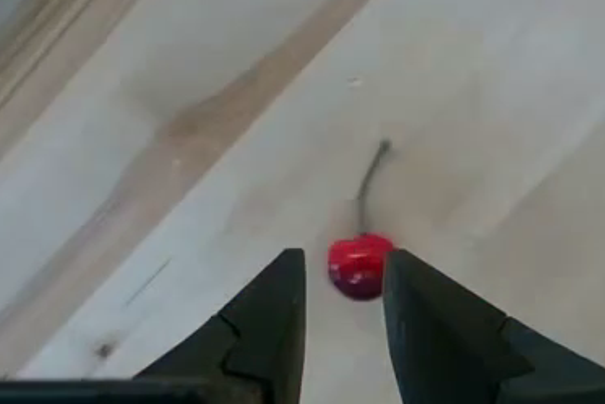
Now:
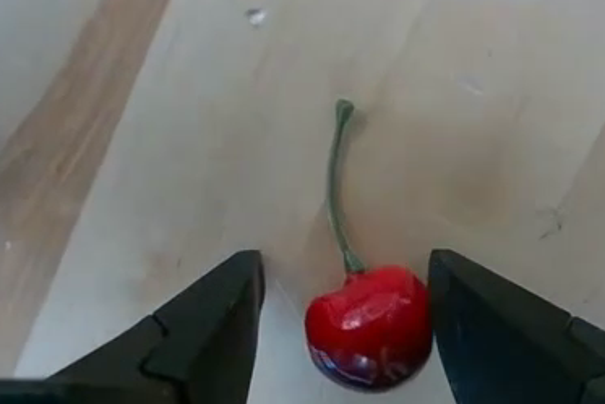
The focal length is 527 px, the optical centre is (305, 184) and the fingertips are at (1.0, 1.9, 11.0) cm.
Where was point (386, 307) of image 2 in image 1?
[369, 252]
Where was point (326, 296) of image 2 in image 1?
[343, 240]
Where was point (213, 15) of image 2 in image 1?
[331, 76]
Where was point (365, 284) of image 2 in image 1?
[364, 240]
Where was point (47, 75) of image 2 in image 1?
[232, 75]
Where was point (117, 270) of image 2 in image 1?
[230, 195]
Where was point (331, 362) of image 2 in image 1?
[338, 276]
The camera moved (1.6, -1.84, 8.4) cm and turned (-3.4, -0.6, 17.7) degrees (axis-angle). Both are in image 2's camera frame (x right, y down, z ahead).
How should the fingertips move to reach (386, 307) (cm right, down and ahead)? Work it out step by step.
Same point in image 1: (369, 252)
Lens distortion: small
Without the rotation = (369, 252) rotated by (3.4, 0.6, -17.7) degrees = (387, 198)
Shift in y = 198 − 307 = -109 px
Pixels from centre = 198 − 184 = 14 px
Depth = (focal length × move down − pixels from centre × move ahead) ÷ shift = (527 × (-1.84) − 14 × 8.4) ÷ (-109) = (-969.68 − 117.6) ÷ (-109) = -1087.28 ÷ (-109) = 10.0 cm
Right of the camera = (x − centre x) × depth ÷ focal length = (386 − 305) × 10.0 ÷ 527 = 1.5 cm
Down from the camera = (y − centre y) × depth ÷ focal length = (307 − 184) × 10.0 ÷ 527 = 2.3 cm
From the fingertips = (right, down, depth) − fingertips = (1.5, 2.3, 10.0) − (1.0, 1.9, 11.0) = (0.5, 0.4, -1.0) cm
If I closed now, would that point be between the fingertips? yes
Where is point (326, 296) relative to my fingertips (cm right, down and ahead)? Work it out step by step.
Same point in image 1: (343, 240)
Lens distortion: small
Without the rotation = (343, 240) rotated by (3.4, 0.6, -17.7) degrees = (359, 194)
Shift in y = 194 − 296 = -102 px
Pixels from centre = 194 − 184 = 10 px
Depth = (focal length × move down − pixels from centre × move ahead) ÷ shift = (527 × (-1.84) − 10 × 8.4) ÷ (-102) = (-969.68 − 84) ÷ (-102) = -1053.68 ÷ (-102) = 10.3 cm
Right of the camera = (x − centre x) × depth ÷ focal length = (326 − 305) × 10.3 ÷ 527 = 0.4 cm
Down from the camera = (y − centre y) × depth ÷ focal length = (296 − 184) × 10.3 ÷ 527 = 2.2 cm
From the fingertips = (right, down, depth) − fingertips = (0.4, 2.2, 10.3) − (1.0, 1.9, 11.0) = (-0.6, 0.3, -0.7) cm
If I closed now, would that point be between the fingertips? yes
